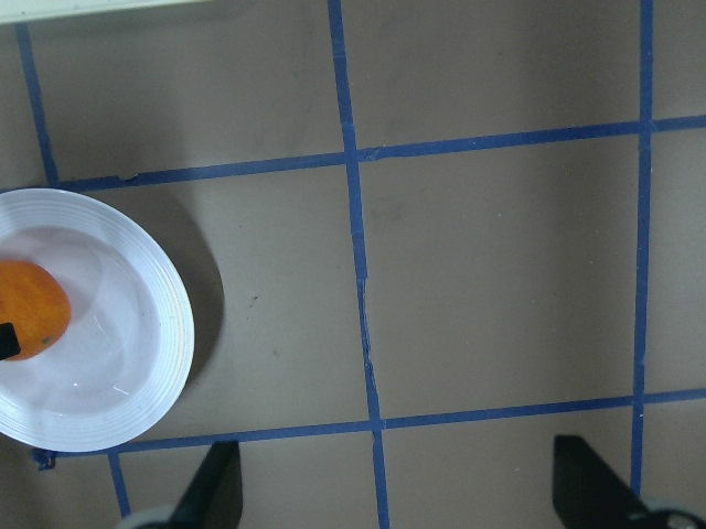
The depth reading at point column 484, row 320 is 44 centimetres.
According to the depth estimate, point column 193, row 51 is 39 centimetres from the camera.
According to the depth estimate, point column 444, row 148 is 41 centimetres from the camera.
